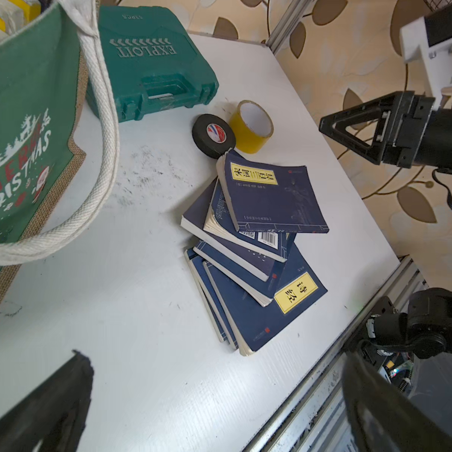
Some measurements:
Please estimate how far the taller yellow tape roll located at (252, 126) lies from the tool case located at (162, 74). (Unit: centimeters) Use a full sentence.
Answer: A string stretched from the taller yellow tape roll located at (252, 126) to the tool case located at (162, 74) would measure 18.6 centimeters.
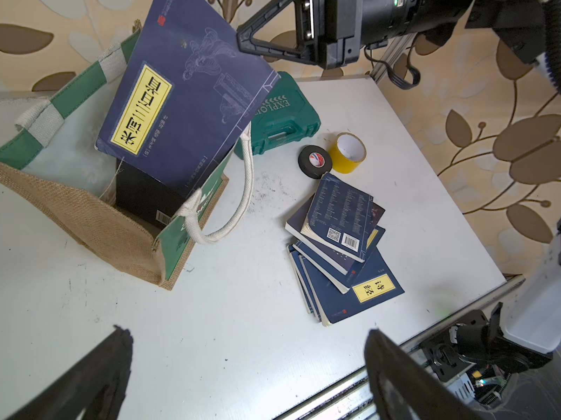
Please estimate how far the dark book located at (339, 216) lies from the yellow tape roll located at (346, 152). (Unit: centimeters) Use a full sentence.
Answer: A string stretched from the dark book located at (339, 216) to the yellow tape roll located at (346, 152) would measure 19.9 centimeters.
